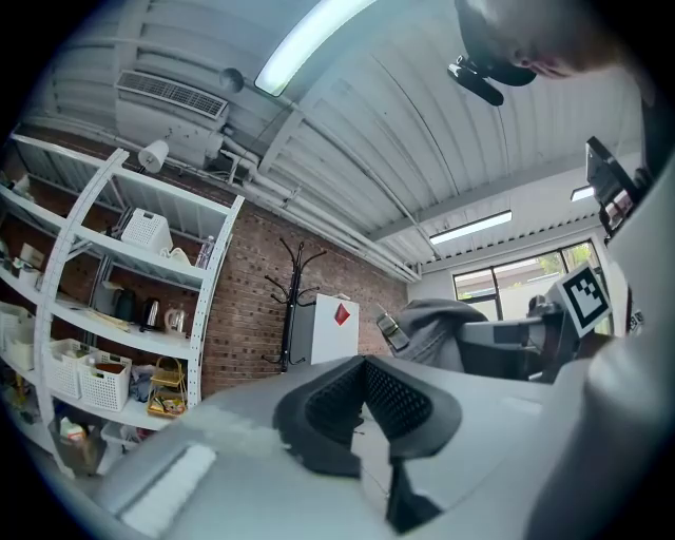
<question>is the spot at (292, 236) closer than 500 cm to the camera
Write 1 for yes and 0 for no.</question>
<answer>1</answer>
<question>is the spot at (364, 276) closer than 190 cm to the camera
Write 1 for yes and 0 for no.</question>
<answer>0</answer>
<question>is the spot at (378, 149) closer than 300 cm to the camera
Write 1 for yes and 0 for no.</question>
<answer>1</answer>
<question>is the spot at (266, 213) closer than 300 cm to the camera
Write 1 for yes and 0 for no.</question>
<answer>1</answer>
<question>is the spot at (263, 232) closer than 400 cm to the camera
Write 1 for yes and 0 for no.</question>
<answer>1</answer>
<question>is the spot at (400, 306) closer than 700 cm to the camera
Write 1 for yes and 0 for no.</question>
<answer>1</answer>
